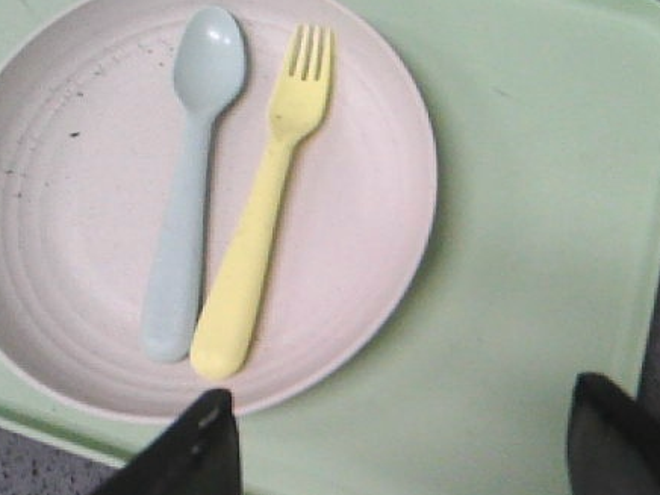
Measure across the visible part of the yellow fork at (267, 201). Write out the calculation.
Real size ~ 16.3 cm
Edges: (210, 378), (323, 28)
Size in the image = sqrt((323 - 210)**2 + (378 - 28)**2) = 368 px
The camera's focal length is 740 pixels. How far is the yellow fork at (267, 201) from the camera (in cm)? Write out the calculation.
Distance = focal length * real size / size in the image = 740 * 16.3 / 368 = 32.8 cm
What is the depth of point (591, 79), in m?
0.35
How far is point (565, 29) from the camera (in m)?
0.35
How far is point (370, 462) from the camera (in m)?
0.29
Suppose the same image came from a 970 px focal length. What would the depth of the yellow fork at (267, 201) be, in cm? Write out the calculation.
Distance = focal length * real size / size in the image = 970 * 16.3 / 368 = 43.0 cm
